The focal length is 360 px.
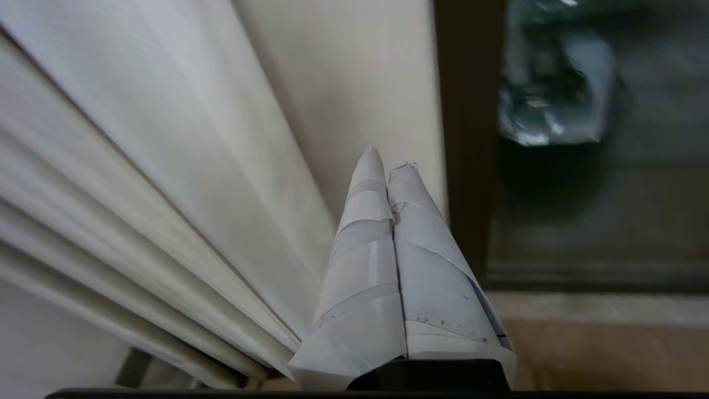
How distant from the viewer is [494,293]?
1178 millimetres

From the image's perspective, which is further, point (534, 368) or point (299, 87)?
point (534, 368)

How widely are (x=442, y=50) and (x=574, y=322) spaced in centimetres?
93.6

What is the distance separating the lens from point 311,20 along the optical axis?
462 mm

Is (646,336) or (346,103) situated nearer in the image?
(346,103)

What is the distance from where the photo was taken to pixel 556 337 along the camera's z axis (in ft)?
3.48

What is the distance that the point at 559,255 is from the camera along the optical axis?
3.472 ft

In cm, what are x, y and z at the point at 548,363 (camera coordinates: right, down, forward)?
(55.2, 44.0, 103.1)

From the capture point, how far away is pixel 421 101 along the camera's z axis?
21.22 inches

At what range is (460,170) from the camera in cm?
78.0

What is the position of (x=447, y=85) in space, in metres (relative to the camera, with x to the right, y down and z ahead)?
(0.153, -0.208, 0.601)

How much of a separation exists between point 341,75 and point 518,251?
0.82 metres

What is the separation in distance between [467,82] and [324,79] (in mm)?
244

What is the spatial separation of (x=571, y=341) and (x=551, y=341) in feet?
0.18

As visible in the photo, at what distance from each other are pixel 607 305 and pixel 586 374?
0.720 ft

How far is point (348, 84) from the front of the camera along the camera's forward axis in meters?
0.53

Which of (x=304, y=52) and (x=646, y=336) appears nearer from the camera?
(x=304, y=52)

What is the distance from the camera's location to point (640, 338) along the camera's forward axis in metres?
1.01

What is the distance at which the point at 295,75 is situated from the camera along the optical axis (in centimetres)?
53.0

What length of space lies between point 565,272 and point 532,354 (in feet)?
0.89

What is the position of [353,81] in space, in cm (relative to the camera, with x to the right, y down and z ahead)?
(-0.4, -18.7, 52.5)
